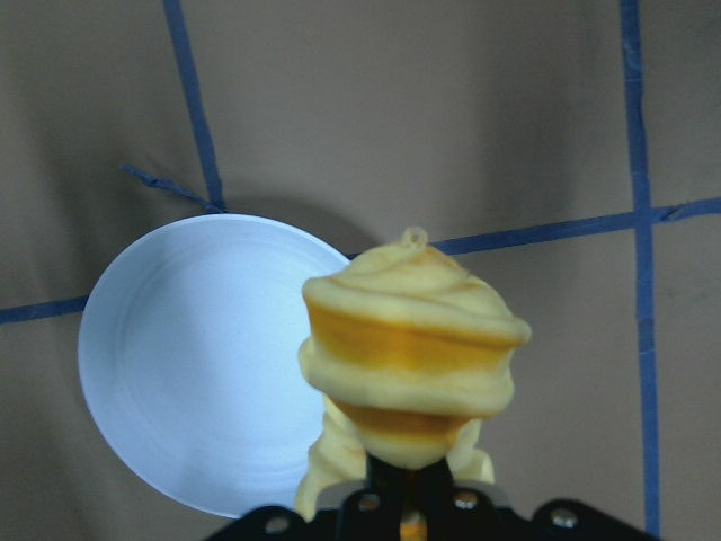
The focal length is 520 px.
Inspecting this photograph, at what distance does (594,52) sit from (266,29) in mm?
179

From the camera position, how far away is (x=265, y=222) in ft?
0.952

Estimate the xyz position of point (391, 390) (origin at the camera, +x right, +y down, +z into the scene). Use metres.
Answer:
(0.007, 0.028, 0.122)

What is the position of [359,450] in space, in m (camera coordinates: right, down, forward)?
(-0.001, 0.047, 0.138)

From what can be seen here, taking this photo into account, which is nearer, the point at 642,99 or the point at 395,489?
the point at 395,489

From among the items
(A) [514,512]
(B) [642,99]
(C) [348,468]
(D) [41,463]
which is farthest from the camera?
(D) [41,463]

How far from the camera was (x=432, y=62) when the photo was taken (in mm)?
289

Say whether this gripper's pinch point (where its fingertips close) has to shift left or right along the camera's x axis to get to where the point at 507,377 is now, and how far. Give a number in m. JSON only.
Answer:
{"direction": "right", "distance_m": 0.027}

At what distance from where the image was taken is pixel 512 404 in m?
0.338

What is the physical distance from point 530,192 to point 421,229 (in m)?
0.066

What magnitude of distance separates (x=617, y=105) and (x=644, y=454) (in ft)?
0.732

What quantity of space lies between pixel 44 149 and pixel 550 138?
297 millimetres

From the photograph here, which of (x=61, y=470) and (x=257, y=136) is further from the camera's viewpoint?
(x=61, y=470)

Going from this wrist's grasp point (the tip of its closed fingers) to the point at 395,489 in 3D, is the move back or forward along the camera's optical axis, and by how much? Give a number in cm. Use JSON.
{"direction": "back", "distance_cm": 3.8}

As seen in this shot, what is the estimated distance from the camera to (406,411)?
12.4 cm

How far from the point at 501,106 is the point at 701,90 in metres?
0.108

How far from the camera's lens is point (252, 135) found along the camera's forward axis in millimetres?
305

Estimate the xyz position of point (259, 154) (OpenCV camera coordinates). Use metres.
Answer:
(-0.061, -0.068, 0.308)

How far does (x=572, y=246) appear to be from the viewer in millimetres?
310

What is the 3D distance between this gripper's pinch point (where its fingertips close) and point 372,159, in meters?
0.189

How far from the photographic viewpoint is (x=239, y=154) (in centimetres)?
30.8

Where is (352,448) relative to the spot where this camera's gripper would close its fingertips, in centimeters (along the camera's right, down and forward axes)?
(-1.5, -1.1, -2.2)

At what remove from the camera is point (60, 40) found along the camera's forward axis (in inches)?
11.68

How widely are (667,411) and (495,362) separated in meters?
0.267

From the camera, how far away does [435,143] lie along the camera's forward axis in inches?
11.81

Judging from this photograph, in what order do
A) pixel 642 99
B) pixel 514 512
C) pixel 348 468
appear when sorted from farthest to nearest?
pixel 642 99 > pixel 348 468 > pixel 514 512

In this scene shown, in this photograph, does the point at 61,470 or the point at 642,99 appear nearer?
the point at 642,99
